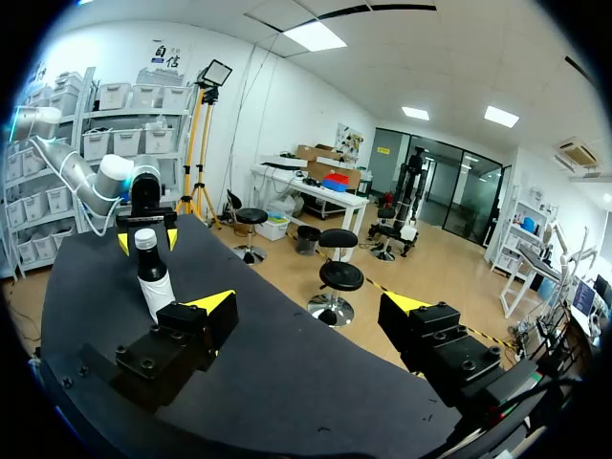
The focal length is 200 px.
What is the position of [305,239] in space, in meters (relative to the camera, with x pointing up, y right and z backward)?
(-0.158, -0.054, -2.260)

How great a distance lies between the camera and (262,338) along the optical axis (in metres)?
0.339

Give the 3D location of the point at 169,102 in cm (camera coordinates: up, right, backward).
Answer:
(112.4, -128.8, -125.0)

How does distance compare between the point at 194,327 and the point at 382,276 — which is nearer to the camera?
the point at 194,327

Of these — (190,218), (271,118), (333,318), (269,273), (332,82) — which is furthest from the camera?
(332,82)

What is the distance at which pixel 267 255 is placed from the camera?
212.0 cm

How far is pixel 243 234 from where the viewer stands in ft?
7.884

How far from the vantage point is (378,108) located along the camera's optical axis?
405.7 centimetres

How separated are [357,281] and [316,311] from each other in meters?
0.431

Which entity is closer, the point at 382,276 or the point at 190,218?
the point at 190,218

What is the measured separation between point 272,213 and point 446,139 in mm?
4577

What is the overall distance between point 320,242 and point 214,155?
6.168ft

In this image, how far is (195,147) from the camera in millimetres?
1943

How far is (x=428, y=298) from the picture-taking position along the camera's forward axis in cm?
182.6

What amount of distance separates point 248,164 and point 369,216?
2789 millimetres

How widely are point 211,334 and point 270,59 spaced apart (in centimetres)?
333.1

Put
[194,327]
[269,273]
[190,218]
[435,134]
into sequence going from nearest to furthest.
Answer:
[194,327], [190,218], [269,273], [435,134]

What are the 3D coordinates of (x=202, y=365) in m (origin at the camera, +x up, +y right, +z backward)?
(-0.062, -0.048, -0.063)

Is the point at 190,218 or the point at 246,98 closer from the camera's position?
the point at 190,218

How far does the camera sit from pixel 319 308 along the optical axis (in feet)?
4.933

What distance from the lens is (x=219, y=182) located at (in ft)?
8.157

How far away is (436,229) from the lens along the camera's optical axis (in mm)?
4514

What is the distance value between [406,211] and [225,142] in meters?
2.872
